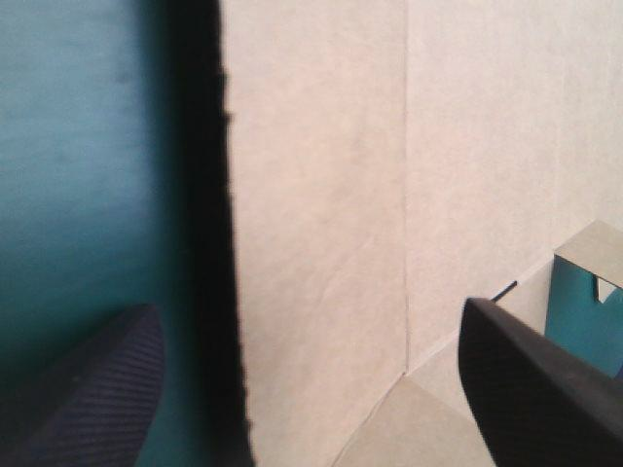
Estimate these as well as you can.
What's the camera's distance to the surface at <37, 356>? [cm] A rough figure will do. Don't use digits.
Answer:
eleven centimetres
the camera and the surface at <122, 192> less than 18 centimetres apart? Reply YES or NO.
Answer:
YES
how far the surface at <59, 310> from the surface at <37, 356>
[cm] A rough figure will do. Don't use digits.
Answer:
one centimetre
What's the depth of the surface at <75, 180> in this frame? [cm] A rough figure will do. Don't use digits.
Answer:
eleven centimetres
